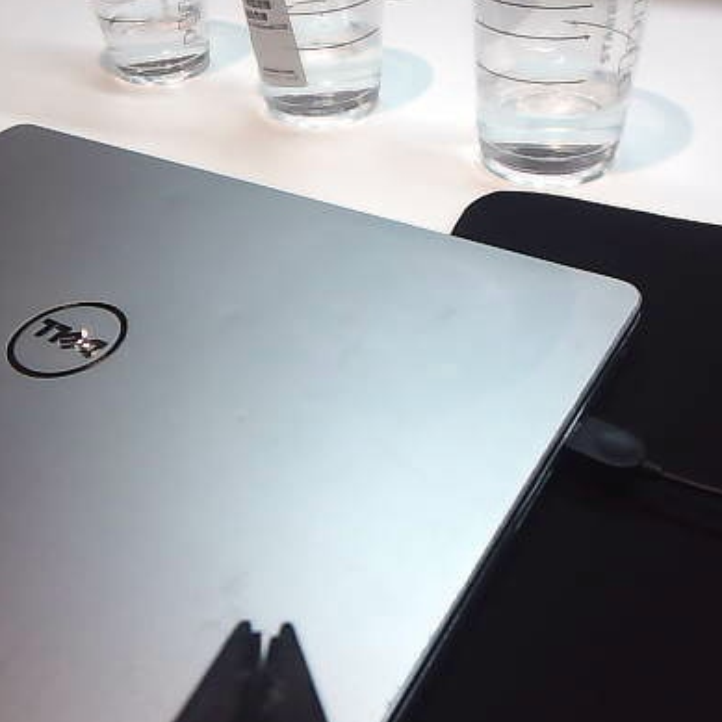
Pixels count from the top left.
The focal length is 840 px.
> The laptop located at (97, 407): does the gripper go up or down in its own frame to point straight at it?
down
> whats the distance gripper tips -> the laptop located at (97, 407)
approx 7.0 inches
